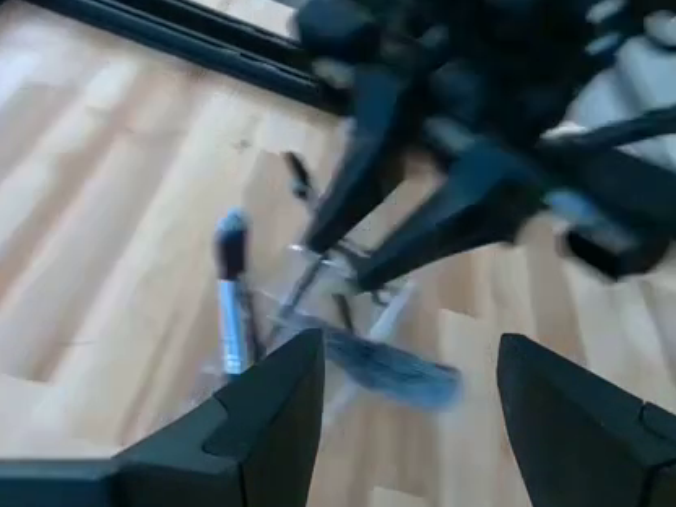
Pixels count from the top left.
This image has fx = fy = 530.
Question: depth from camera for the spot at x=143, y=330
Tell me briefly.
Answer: 0.314 m, roughly.

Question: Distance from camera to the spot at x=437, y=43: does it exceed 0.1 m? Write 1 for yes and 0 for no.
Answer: 1

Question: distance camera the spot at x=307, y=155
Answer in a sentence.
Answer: It's roughly 0.469 m from the lens.

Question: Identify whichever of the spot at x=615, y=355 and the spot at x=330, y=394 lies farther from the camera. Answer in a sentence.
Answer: That's the spot at x=615, y=355.

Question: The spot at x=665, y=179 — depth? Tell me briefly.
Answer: Looks like 0.177 m.

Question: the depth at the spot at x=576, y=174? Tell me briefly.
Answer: Estimated at 0.187 m.

